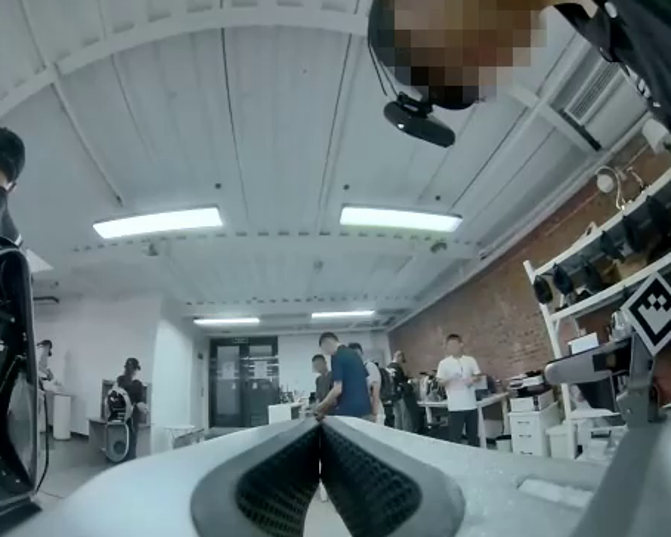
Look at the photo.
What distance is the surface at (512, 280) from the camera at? Around 2.6 m.
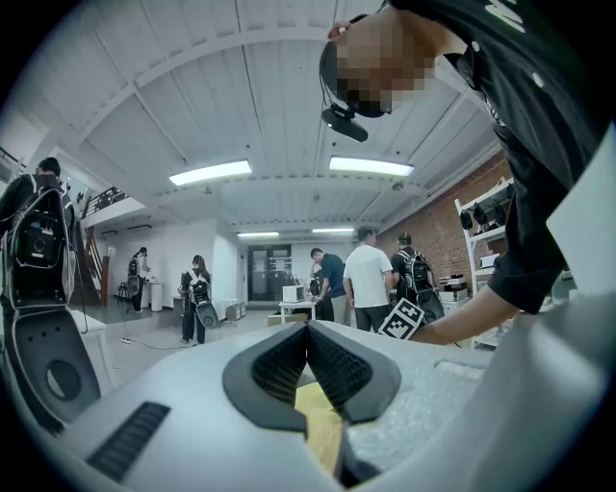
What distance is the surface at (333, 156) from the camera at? Around 1.6 m.
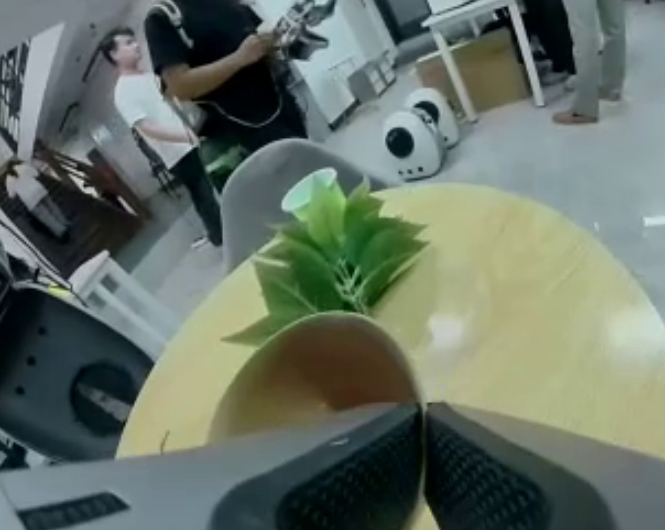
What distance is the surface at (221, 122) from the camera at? Around 1.3 m.
